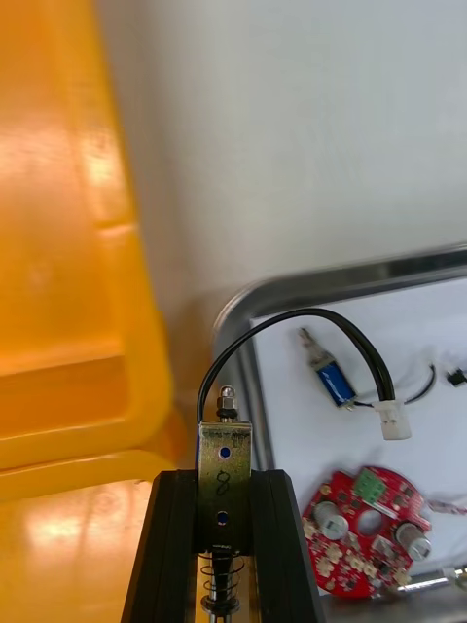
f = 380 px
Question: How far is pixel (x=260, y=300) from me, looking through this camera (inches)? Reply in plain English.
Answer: From the viewpoint of this photo, pixel (x=260, y=300) is 7.7 inches away.

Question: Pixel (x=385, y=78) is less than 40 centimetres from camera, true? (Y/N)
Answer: Y.

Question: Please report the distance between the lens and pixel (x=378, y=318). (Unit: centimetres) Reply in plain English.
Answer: Pixel (x=378, y=318) lies at roughly 22.8 centimetres from the camera.

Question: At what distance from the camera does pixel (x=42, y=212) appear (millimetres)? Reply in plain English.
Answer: The estimated depth of pixel (x=42, y=212) from the camera is 205 millimetres.

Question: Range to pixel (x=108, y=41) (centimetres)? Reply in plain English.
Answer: Along the camera's viewing axis, pixel (x=108, y=41) is 19.1 centimetres out.

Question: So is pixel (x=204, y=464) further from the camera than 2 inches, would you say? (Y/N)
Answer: Y.

